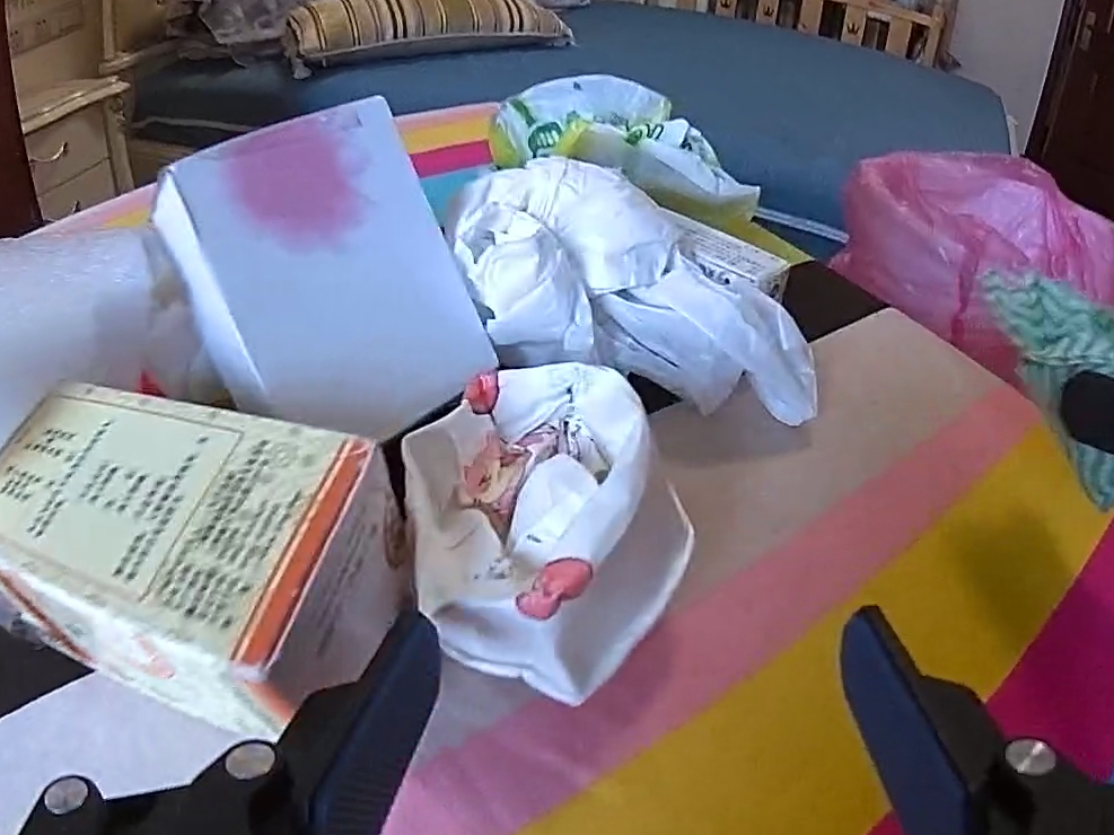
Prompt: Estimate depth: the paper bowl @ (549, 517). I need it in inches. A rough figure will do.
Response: 5 in.

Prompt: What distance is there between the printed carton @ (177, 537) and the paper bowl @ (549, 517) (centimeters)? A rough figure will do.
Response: 7 cm.

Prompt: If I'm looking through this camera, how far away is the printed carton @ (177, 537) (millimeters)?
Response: 102 mm.

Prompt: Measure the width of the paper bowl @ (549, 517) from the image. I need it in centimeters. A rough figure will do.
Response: 6 cm.

